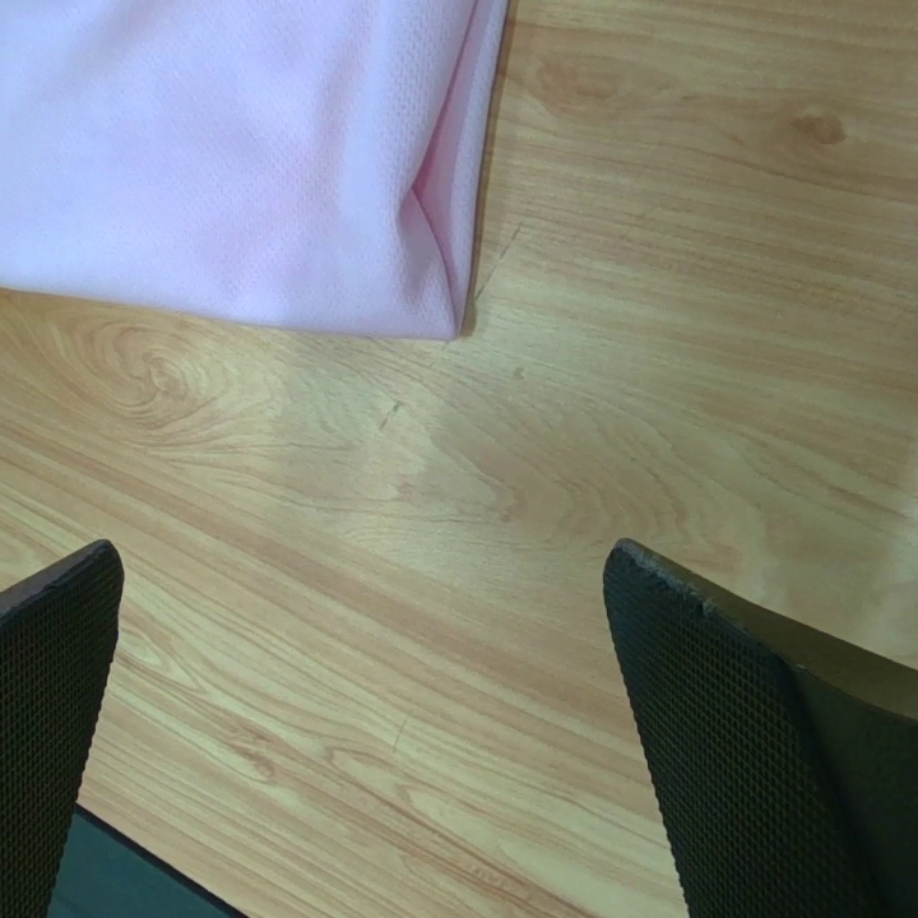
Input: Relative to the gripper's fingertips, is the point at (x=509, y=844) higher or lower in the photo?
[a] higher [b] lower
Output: b
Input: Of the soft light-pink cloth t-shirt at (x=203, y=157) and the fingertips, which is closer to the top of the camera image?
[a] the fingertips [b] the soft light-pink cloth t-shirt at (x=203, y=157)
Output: b
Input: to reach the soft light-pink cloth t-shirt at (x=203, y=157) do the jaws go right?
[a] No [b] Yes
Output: a
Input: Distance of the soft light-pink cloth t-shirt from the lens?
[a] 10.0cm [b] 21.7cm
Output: b
